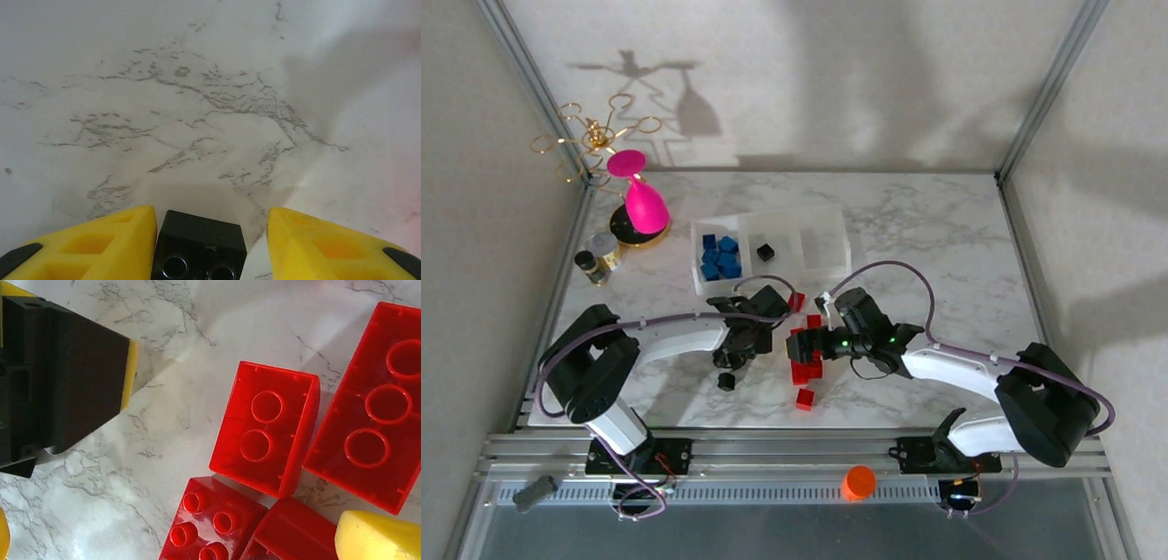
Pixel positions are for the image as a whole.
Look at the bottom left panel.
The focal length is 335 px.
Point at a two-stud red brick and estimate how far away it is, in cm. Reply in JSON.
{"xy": [264, 429], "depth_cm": 13.2}
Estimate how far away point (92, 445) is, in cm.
21.6
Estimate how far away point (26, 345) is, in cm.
11.6
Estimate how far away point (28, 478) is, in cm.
25.1
